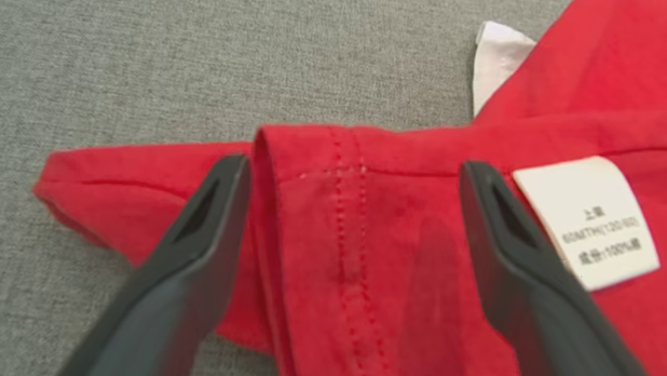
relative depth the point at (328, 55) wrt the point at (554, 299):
4.5 inches
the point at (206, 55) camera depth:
7.0 inches
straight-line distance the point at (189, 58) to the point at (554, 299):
5.5 inches
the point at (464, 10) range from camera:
8.8 inches
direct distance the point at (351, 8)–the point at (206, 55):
2.5 inches
